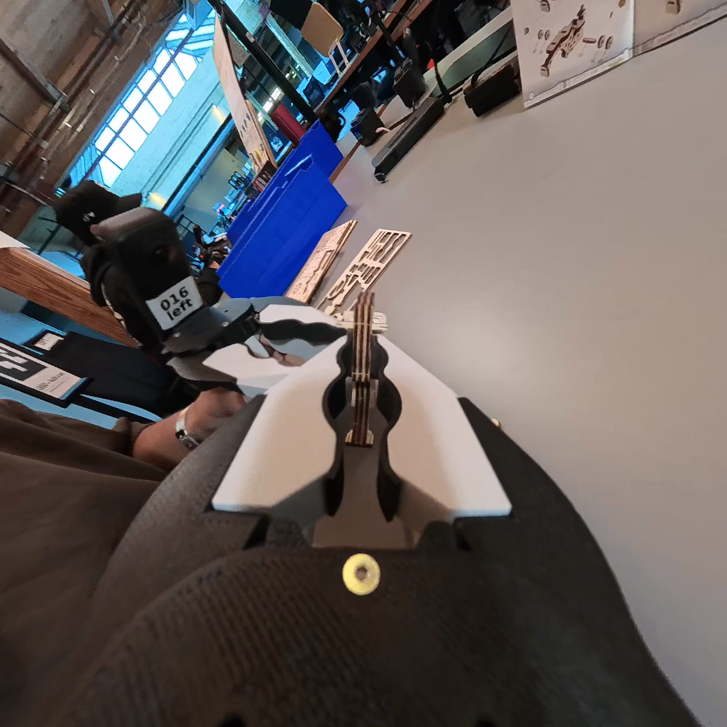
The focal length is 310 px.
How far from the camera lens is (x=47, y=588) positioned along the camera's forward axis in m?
0.175

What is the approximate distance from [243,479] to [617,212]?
23.3 centimetres

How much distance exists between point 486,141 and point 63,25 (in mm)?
6179

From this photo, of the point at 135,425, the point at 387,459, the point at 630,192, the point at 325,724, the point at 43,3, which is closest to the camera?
the point at 325,724

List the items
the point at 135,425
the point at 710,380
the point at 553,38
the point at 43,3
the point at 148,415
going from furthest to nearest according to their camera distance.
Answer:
the point at 43,3 → the point at 148,415 → the point at 135,425 → the point at 553,38 → the point at 710,380

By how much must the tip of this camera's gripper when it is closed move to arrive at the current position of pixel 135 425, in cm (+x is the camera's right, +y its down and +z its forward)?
(-26.4, 8.6, 20.0)

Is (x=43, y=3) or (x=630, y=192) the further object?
(x=43, y=3)

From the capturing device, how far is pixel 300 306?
235 millimetres

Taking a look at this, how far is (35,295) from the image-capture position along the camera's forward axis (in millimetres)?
1466

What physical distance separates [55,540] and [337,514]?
0.597 feet

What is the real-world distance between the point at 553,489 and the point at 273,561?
6.0cm

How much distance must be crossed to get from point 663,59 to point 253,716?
374 mm

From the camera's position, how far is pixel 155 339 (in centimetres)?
103.9

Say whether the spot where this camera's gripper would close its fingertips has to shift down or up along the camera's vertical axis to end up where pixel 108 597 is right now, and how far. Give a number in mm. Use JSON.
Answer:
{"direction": "down", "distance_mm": 53}

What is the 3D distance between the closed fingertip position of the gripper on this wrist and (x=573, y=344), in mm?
107

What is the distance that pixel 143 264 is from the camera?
203mm

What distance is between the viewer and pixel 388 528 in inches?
6.98

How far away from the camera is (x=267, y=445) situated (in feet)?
0.254

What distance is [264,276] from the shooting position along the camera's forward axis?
1.855ft

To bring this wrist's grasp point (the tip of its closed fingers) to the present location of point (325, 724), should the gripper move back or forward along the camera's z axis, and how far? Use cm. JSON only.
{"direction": "back", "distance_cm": 11.6}

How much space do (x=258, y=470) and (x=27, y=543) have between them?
9.20 inches

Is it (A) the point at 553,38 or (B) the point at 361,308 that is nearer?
(B) the point at 361,308

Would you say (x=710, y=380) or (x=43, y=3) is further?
(x=43, y=3)

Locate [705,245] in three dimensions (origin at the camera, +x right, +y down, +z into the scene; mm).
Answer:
(153, -53, 136)

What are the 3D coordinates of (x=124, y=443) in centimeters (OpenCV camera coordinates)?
(-25.3, 8.5, 32.3)

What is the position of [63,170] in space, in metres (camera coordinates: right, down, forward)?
(-4.427, -2.840, 4.500)

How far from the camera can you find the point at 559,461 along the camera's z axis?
0.135 meters
